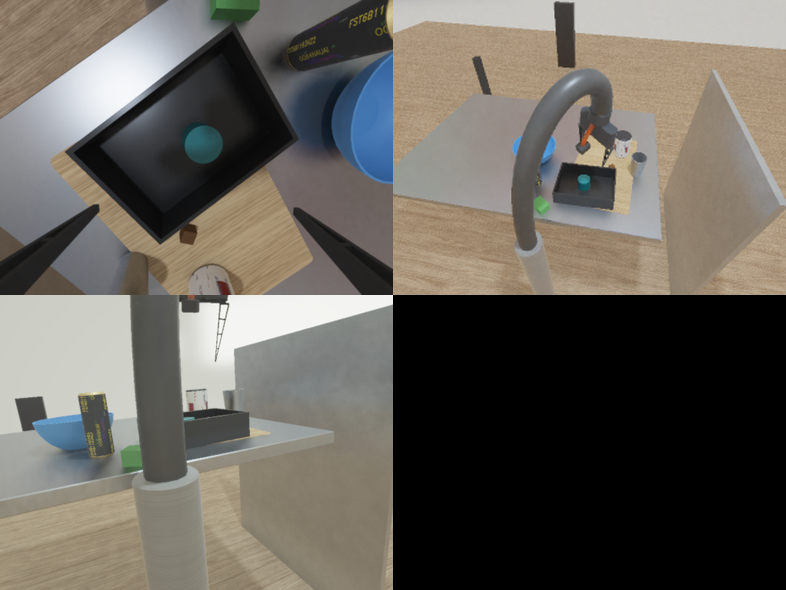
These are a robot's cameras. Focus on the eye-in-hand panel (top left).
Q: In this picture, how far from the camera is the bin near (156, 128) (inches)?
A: 10.3 in
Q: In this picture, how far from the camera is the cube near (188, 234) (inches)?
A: 11.3 in
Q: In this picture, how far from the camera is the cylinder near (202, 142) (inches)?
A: 9.0 in
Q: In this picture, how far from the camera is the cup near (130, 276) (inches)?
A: 10.0 in
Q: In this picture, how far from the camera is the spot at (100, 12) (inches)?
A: 33.1 in
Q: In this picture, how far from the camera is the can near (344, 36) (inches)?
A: 7.2 in
